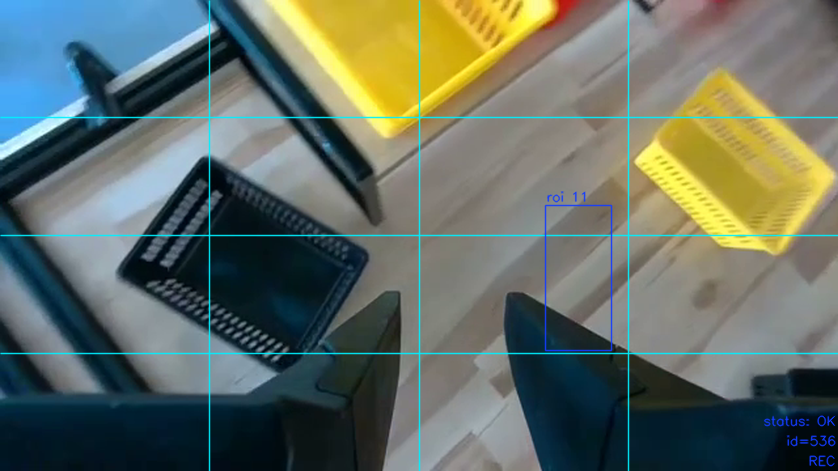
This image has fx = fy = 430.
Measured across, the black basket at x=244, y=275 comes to 0.158 m.
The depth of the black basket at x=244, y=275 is 0.371 m.
